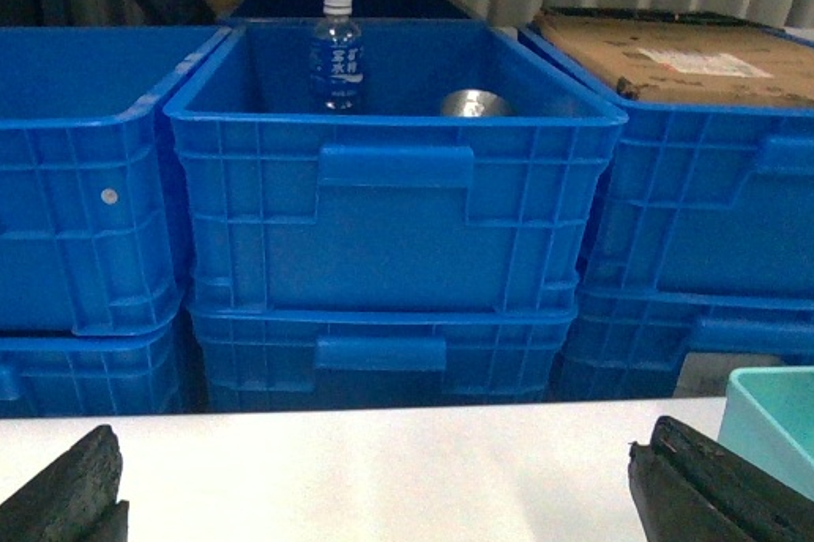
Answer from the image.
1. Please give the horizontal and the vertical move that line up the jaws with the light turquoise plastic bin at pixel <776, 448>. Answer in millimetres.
219 right and 163 down
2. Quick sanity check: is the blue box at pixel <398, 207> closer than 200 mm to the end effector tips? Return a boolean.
False
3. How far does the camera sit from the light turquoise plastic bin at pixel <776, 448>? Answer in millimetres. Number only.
321
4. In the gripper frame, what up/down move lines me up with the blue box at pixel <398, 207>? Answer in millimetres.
110 down
